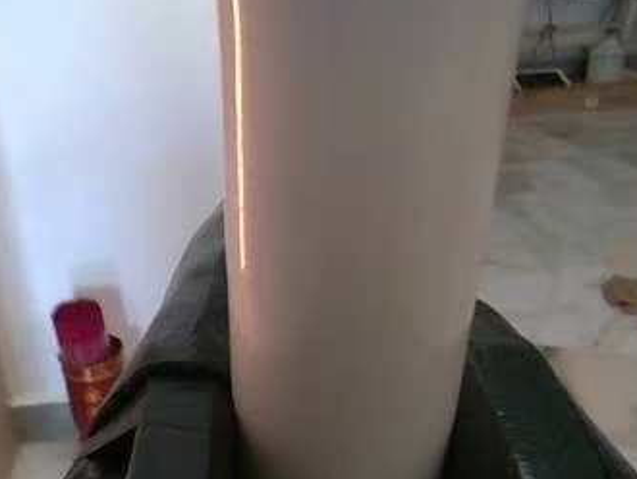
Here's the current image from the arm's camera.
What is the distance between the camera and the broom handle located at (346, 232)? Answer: 5.9 centimetres
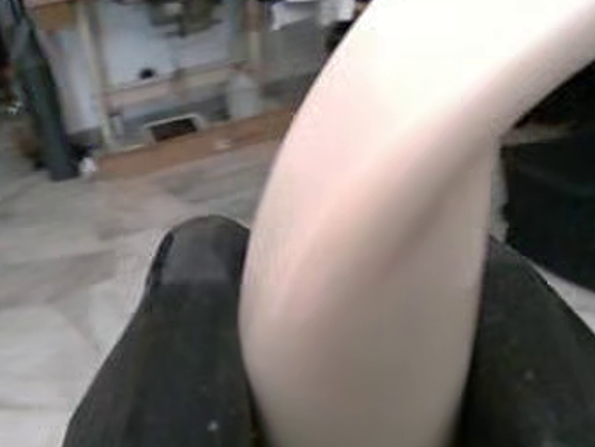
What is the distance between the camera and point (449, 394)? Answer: 6.4 centimetres
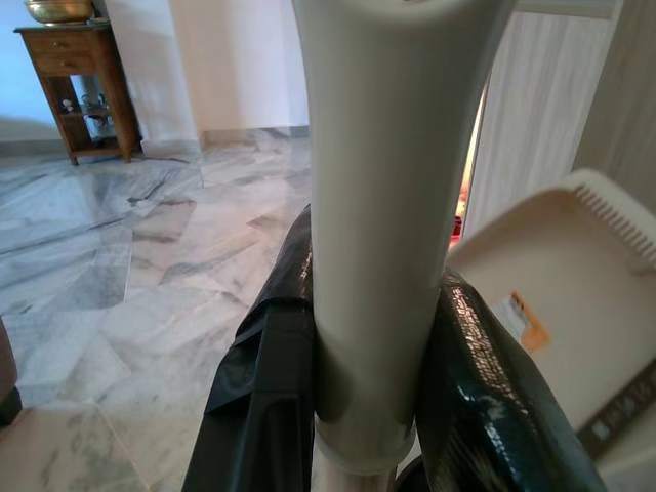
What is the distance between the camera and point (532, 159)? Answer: 80.3 centimetres
